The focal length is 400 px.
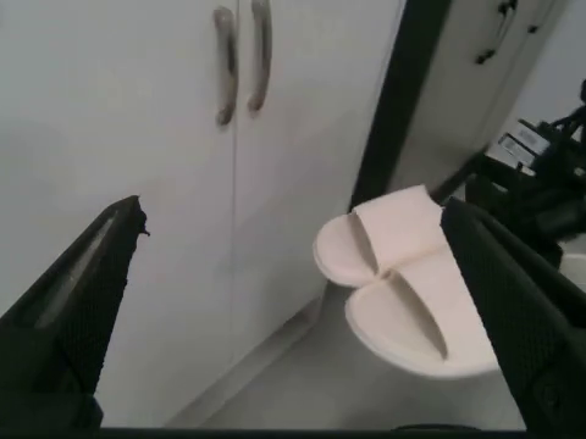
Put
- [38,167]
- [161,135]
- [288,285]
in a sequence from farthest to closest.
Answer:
[288,285], [161,135], [38,167]

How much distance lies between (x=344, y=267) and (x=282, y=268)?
161mm

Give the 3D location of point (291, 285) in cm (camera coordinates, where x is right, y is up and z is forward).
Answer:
(-0.5, -9.5, 57.2)

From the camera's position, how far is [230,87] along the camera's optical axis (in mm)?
297

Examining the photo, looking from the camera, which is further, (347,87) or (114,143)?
(347,87)

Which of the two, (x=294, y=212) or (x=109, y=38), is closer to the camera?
(x=109, y=38)

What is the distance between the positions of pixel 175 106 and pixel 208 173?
0.070 m

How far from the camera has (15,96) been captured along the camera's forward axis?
18.7 cm

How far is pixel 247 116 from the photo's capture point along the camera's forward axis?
34.1cm

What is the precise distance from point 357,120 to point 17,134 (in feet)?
1.328

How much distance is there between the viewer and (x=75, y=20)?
0.196 metres

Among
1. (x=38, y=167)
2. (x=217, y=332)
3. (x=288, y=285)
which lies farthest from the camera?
(x=288, y=285)

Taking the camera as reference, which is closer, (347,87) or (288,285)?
(347,87)

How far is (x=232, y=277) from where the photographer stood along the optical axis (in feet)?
1.414

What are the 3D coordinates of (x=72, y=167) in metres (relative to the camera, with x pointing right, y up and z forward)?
(-0.130, 0.031, 0.226)

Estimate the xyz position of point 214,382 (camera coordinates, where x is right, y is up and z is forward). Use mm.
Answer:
(-104, -214, 515)

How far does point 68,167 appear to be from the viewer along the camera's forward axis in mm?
225

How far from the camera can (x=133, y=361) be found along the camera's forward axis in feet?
1.168

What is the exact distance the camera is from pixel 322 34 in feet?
1.268

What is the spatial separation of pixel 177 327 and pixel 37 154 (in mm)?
231

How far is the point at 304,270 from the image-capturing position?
0.586 metres

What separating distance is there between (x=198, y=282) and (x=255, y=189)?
0.107 metres

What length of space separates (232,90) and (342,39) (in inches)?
6.88
